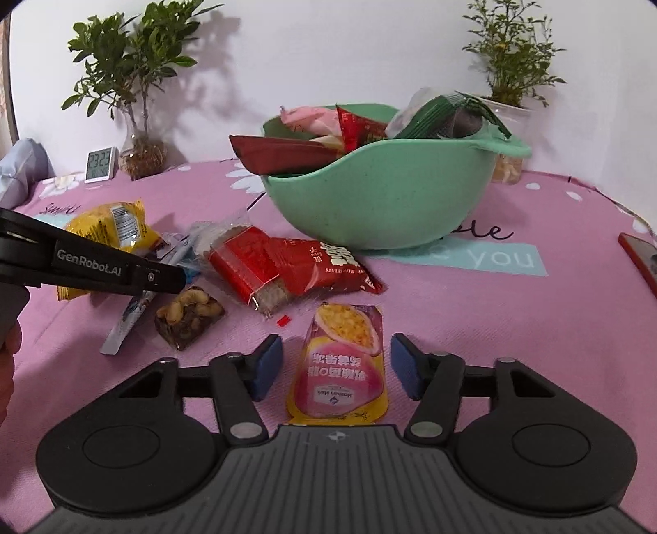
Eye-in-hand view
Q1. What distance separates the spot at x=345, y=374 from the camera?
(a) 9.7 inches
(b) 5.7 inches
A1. b

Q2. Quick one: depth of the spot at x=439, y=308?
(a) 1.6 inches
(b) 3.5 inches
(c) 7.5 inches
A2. c

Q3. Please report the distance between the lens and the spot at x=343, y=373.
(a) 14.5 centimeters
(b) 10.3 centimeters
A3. a

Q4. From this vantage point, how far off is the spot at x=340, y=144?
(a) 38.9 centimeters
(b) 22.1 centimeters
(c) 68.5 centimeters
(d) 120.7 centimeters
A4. b

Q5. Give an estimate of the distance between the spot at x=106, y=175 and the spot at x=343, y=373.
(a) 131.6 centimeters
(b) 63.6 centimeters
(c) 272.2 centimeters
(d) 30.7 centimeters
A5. b

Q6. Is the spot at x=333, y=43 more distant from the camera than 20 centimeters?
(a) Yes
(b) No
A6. a

